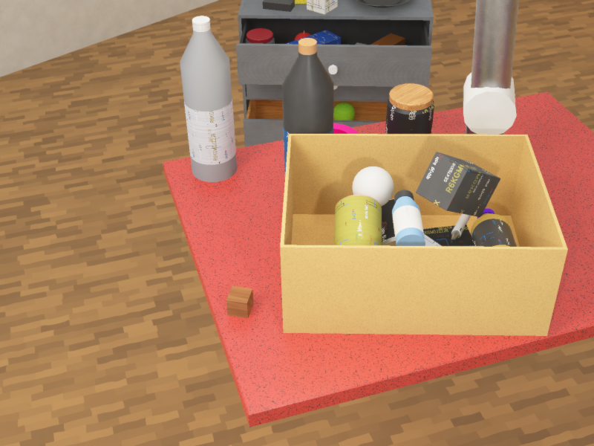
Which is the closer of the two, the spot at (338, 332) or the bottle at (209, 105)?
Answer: The spot at (338, 332).
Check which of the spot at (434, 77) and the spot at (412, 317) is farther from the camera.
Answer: The spot at (434, 77).
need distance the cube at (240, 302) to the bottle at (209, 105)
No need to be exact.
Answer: 0.4 meters.
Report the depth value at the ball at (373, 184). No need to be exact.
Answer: 1.3 meters.
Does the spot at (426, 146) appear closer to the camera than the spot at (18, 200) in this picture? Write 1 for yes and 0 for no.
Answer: 1
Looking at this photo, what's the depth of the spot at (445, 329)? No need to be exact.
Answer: 1.3 meters.
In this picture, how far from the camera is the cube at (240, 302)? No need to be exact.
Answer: 1.3 meters.
